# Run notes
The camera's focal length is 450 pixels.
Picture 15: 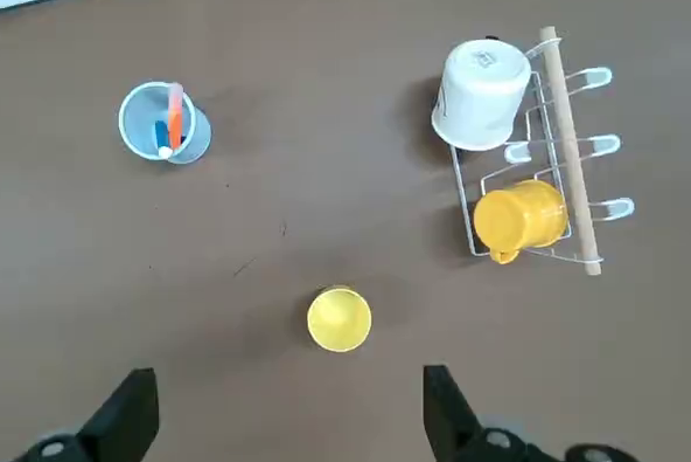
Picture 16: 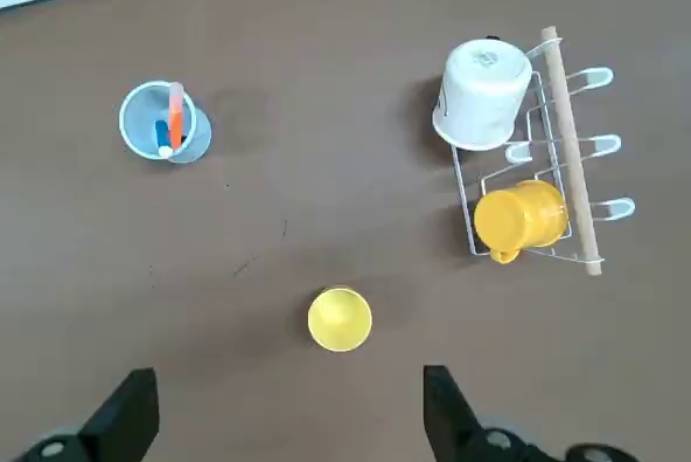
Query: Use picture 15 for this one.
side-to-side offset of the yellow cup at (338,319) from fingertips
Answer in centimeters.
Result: right: 3.3cm
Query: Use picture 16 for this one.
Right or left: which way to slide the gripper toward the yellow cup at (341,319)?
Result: right
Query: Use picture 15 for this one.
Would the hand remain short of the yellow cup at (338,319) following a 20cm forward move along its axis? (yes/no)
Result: yes
